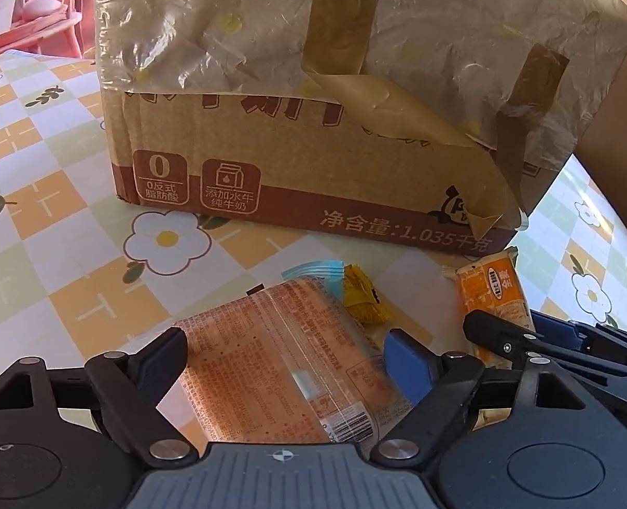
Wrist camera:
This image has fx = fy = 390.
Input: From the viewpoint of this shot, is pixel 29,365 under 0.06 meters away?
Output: no
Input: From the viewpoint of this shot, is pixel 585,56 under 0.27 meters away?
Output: yes
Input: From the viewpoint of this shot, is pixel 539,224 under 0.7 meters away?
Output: yes
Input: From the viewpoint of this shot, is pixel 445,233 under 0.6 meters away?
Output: yes
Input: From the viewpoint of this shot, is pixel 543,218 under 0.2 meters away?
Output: no
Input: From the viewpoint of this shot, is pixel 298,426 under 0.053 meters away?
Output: no
